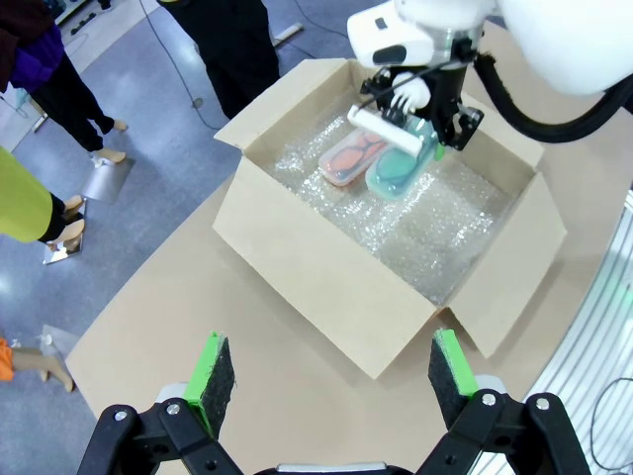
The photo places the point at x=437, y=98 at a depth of 33.8 cm.
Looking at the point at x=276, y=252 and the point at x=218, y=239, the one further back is the point at x=218, y=239.
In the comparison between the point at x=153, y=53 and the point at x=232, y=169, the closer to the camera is the point at x=232, y=169.
